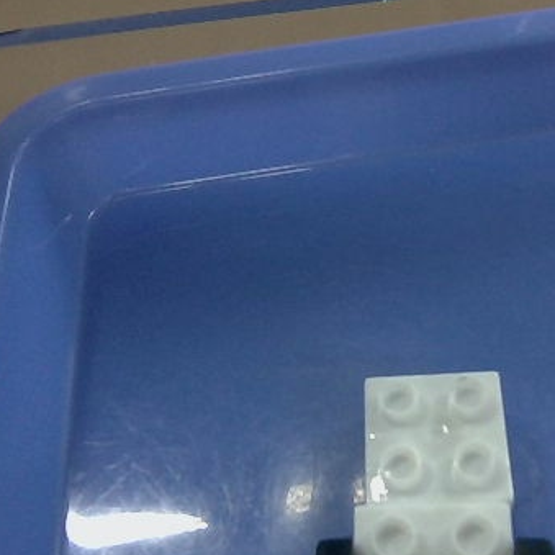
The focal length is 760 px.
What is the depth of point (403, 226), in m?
0.23
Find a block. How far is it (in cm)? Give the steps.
Pixel: (434, 428)
Edge pixels: (365, 437), (505, 437)
Apparent size = 505 − 365 = 140 px
Physical size ≈ 3.1 cm
Depth = focal length × physical size / apparent size = 760 × 3.1 / 140 = 16.8 cm
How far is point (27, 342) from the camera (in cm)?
20.3
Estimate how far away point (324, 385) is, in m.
0.20
